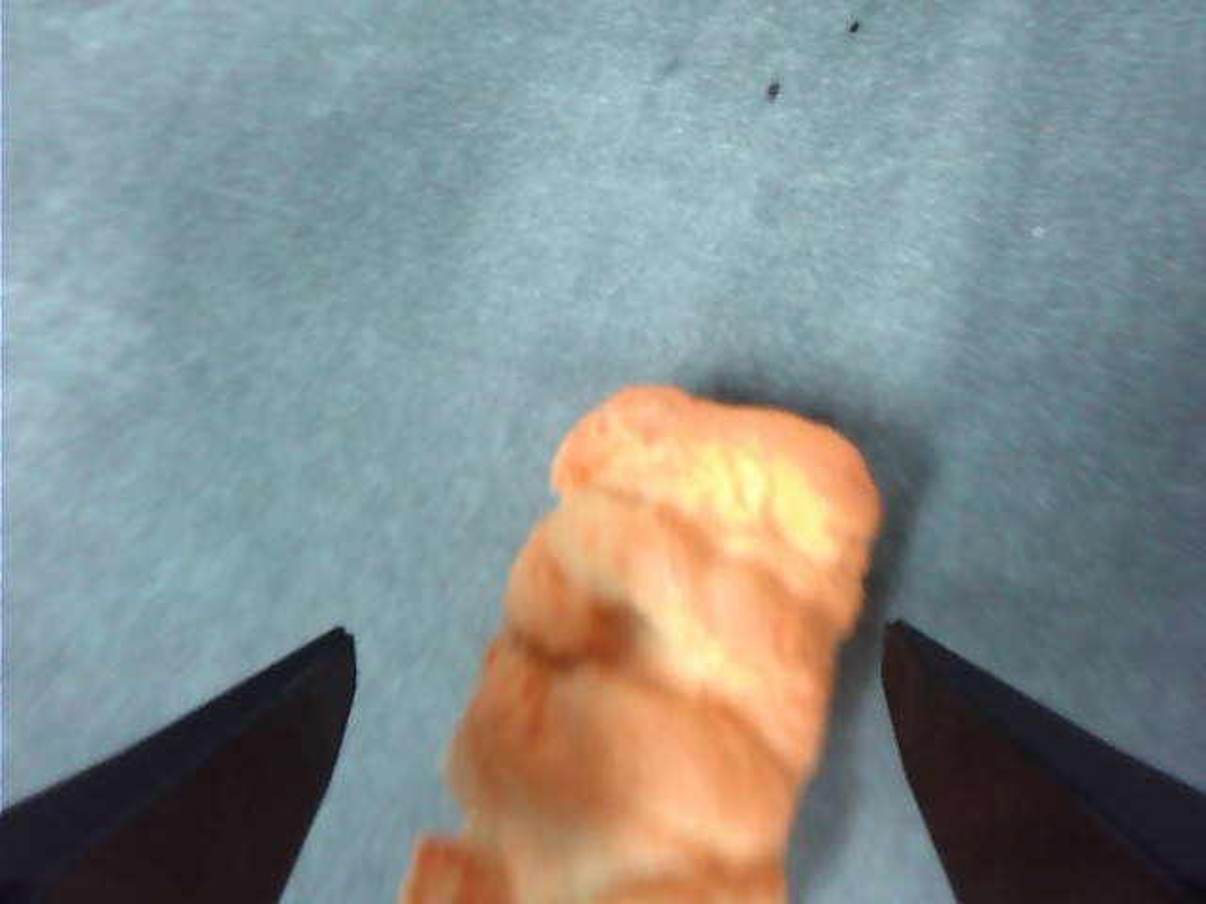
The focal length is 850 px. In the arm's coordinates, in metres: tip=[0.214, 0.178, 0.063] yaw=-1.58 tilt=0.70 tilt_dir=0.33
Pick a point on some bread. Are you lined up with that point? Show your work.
Bread: pixel (677, 641)
Going straight down, the gripper lands at: (635, 655)
Offset right in the picture ≈ 0.006 m
Offset up in the picture ≈ 0.002 m
Picture right, in the arm's axes = (cos(yaw), sin(yaw)) = (cos(-1.58), sin(-1.58)) = (-0.009, -1.000)
Picture up, in the arm's axes = (-sin(yaw), cos(yaw)) = (1.000, -0.009)
Move = offset right × picture right + offset up × picture up = 0.006 × (-0.009, -1.000) + 0.002 × (1.000, -0.009) = (0.002, -0.006) m
Target = tip + move = (0.214, 0.178) + (0.002, -0.006) = (0.216, 0.172) m
Length of the move = √(0.002² + (-0.006)²) = 0.006 m
Lined up (within 0.02 m)? 0.006 < 0.02, so yes
